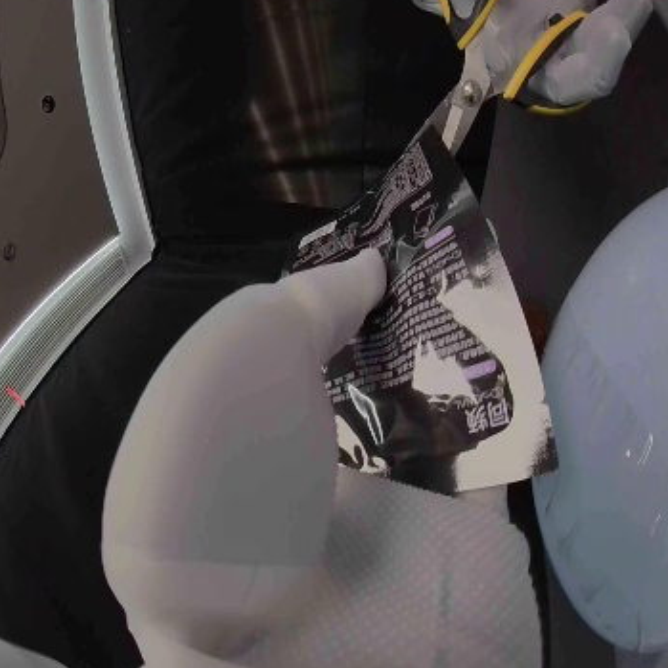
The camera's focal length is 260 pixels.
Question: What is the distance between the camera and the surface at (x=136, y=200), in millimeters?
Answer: From the lens, the surface at (x=136, y=200) is about 1046 millimeters away.

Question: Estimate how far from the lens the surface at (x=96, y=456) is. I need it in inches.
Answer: Seen from the camera, the surface at (x=96, y=456) lies at a depth of 23.8 inches.

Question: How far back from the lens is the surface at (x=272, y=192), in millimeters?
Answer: The distance between the lens and the surface at (x=272, y=192) is 1153 millimeters.

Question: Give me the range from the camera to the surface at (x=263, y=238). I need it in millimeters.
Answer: Relative to the camera, the surface at (x=263, y=238) sits at a depth of 1282 millimeters.

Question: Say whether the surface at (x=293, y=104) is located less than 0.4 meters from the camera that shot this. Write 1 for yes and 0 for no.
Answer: 0

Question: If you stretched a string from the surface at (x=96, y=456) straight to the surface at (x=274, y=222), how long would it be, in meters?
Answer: Taking depth into account, the surface at (x=96, y=456) and the surface at (x=274, y=222) are 1.130 meters apart.

